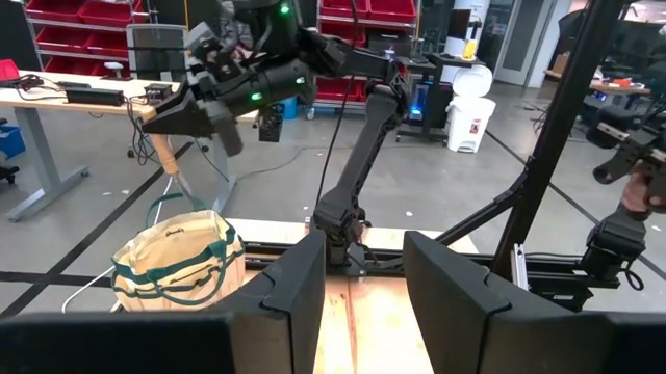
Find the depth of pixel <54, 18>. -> 12.9 feet
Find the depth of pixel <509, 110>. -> 17.7 feet
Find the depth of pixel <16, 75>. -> 6.6 feet
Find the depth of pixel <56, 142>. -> 10.6 feet
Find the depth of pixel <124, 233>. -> 6.9 feet
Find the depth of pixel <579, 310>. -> 2.5 feet
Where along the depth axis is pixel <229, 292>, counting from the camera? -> 2.0 feet
